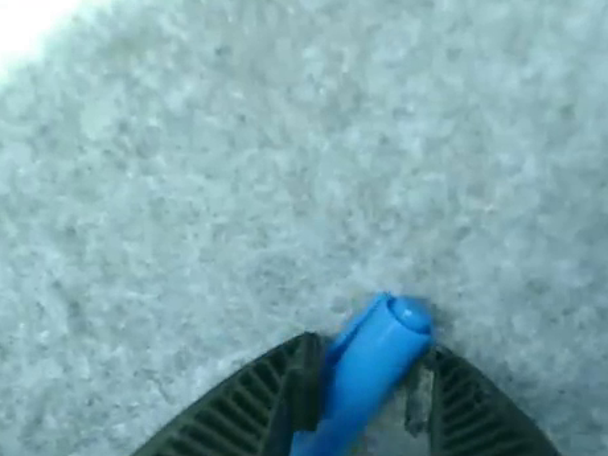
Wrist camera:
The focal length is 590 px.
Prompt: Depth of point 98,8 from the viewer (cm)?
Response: Approximately 10.8 cm.

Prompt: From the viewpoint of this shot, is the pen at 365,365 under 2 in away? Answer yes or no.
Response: no

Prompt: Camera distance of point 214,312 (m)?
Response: I'd say 0.123 m.

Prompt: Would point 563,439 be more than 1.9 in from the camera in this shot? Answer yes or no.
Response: yes

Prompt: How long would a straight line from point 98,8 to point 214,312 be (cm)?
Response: ~6.0 cm

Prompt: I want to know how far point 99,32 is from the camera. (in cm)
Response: It's roughly 10.9 cm from the lens.

